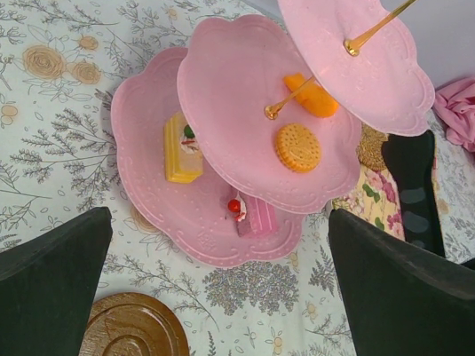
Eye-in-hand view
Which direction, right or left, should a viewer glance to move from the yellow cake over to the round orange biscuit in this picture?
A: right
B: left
A: right

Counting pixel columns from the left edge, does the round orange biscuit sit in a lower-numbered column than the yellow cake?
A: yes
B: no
B: no

